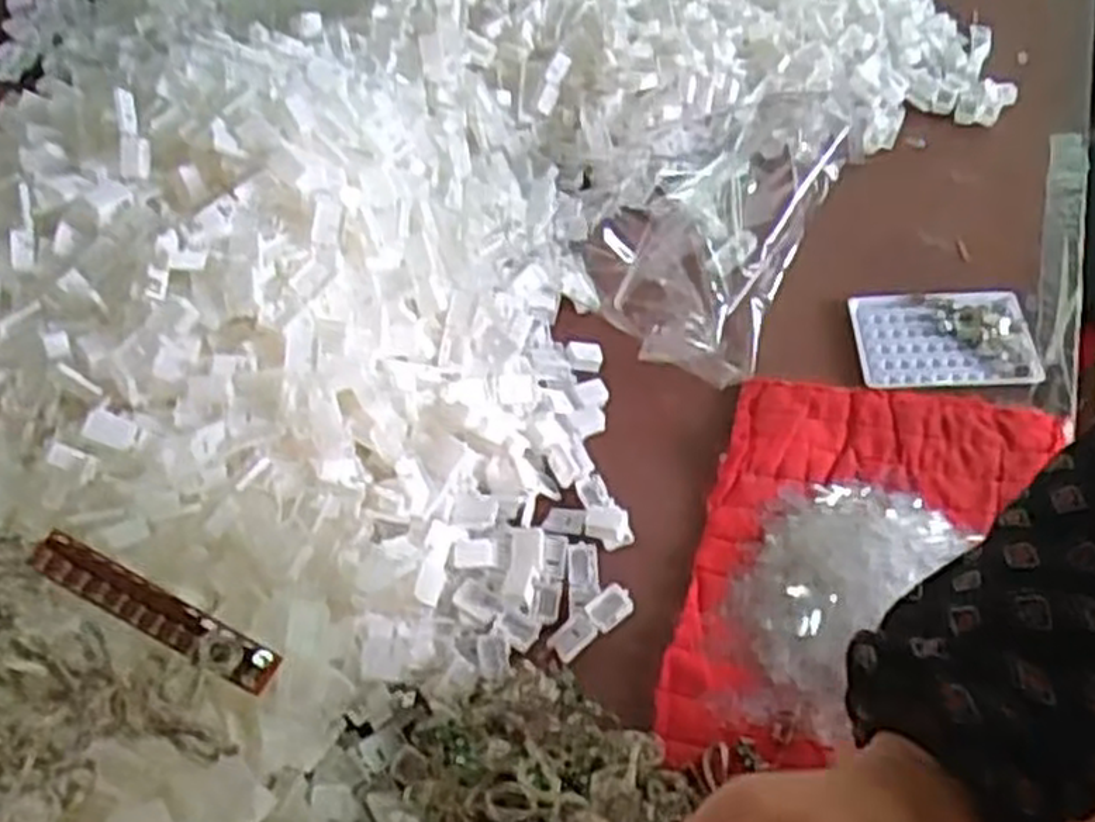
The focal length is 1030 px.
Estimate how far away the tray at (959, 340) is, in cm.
77.7
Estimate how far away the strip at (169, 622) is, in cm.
49.2
